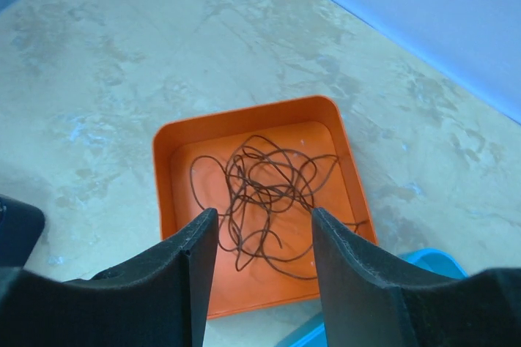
In the photo, the orange tray seen at (299, 122) is found to the right of the gripper.
